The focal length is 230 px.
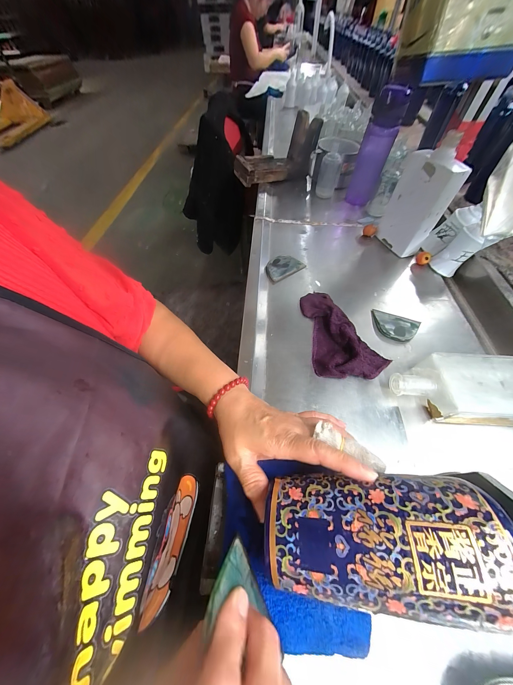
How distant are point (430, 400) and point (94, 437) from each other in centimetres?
40.0

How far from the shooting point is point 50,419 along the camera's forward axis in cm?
14.2

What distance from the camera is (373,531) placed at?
15.5cm

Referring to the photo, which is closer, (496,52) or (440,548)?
(440,548)

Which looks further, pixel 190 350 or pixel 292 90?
pixel 292 90

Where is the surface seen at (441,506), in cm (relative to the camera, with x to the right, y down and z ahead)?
(12.6, 11.2, 15.7)

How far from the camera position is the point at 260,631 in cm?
14.0

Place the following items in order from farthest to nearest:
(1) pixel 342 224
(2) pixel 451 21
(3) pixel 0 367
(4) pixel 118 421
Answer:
(1) pixel 342 224, (2) pixel 451 21, (4) pixel 118 421, (3) pixel 0 367

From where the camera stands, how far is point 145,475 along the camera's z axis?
0.631 ft

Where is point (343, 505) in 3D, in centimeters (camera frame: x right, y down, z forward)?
(6.4, 12.0, 16.9)

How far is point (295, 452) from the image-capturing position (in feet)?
0.669

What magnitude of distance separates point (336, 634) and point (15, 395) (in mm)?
280

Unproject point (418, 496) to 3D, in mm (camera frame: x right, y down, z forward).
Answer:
(116, 110, 165)

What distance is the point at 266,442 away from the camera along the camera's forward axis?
214mm

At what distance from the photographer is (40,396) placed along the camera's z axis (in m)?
0.139

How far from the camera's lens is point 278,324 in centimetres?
41.7

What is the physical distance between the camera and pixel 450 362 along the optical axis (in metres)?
0.337

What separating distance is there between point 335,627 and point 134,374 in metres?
0.261

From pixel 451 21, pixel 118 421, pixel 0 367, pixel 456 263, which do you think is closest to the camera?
pixel 0 367

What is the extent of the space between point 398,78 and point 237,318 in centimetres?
90.3

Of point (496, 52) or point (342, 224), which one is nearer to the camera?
point (496, 52)

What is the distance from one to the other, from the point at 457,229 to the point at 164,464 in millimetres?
696

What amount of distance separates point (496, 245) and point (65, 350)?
2.690ft
